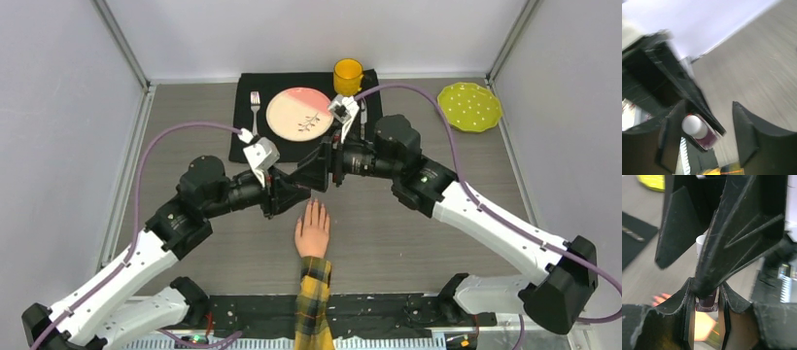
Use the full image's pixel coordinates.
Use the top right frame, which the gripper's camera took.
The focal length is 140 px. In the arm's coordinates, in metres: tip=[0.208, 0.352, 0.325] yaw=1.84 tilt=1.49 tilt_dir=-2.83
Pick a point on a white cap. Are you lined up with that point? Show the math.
White cap: pixel (691, 125)
Spot straight below the gripper: (768, 152)
Gap right in the image ~ -0.001 m
Gap up in the image ~ -0.030 m (as if seen from straight overhead; perspective puts the point's pixel above the landing spot)
Image right, in the arm's axes = (cos(yaw), sin(yaw)) = (cos(1.84), sin(1.84)) = (-0.266, 0.964)
Image up, in the arm's axes = (-sin(yaw), cos(yaw)) = (-0.964, -0.266)
Move = gap right * image right + gap up * image up = -0.001 * (-0.266, 0.964) + (-0.030) * (-0.964, -0.266) = (0.029, 0.007) m
Target = tip + move = (0.208, 0.352) + (0.029, 0.007) = (0.237, 0.359) m
Distance to move = sqrt(0.029**2 + 0.007**2) = 0.030 m
Lined up (within 0.02 m)? 0.030 >= 0.02, so no
